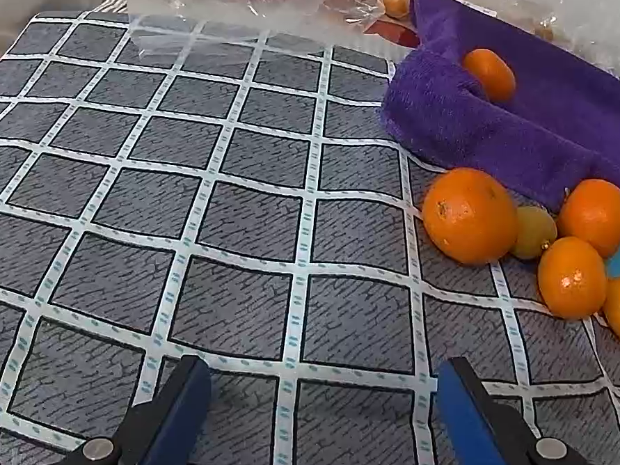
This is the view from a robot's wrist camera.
I'm about to grab the big orange seen at (468, 208). How wide is it? Answer in a sentence.
Answer:
The true width of the big orange seen at (468, 208) is 40 millimetres.
Could you check which is nearer to the camera, the big orange seen at (468, 208) or the purple towel seen at (568, 127)? Answer in a sentence.
Answer:
The nearer to the camera, of the big orange seen at (468, 208) and the purple towel seen at (568, 127), is the big orange.
